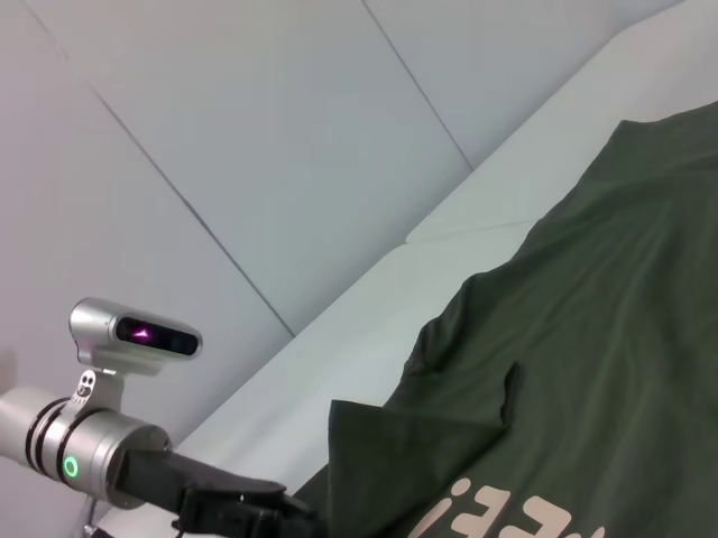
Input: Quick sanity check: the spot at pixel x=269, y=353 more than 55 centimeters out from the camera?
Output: yep
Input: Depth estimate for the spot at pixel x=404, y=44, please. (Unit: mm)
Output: 1031 millimeters
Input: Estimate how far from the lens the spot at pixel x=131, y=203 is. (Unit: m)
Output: 0.870 meters
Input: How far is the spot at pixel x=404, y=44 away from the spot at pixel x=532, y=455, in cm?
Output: 78.5 centimeters
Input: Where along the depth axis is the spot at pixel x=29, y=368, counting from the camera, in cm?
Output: 82.2 centimeters
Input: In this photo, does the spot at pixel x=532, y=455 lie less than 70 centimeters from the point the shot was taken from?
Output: yep
